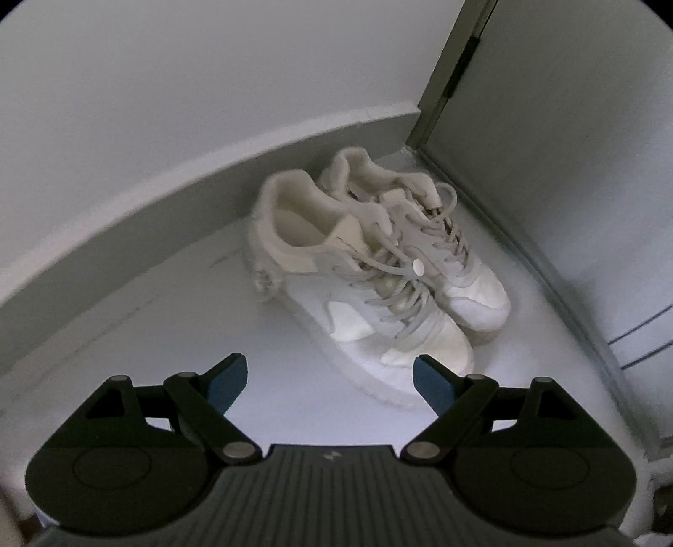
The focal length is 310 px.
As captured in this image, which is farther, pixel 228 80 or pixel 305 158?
pixel 305 158

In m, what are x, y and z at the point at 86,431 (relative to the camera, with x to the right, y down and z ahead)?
(-0.058, 0.034, 0.049)

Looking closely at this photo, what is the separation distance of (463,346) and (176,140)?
282mm

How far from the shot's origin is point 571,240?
29.5 cm

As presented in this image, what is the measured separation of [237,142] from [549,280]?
39.5 centimetres

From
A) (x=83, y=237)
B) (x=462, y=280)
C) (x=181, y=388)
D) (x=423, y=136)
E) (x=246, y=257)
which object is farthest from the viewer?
(x=423, y=136)

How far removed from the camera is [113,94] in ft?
0.411

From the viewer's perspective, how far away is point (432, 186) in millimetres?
273

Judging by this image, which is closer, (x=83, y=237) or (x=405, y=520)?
(x=405, y=520)

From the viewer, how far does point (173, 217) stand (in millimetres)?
227

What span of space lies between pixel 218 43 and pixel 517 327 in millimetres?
414

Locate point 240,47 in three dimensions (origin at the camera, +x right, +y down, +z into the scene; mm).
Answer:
(-66, -164, 162)

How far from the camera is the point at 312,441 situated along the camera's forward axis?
238mm

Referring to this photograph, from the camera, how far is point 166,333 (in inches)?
9.77

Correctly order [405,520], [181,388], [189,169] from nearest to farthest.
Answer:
[405,520]
[181,388]
[189,169]

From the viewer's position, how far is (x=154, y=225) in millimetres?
218

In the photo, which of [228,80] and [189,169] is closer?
[228,80]

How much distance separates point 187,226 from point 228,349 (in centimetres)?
11.4

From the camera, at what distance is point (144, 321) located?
243 millimetres

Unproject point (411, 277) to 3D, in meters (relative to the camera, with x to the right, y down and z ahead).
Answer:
(0.053, -0.006, 0.220)

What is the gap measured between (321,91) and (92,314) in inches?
11.54

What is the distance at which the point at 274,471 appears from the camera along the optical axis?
50mm
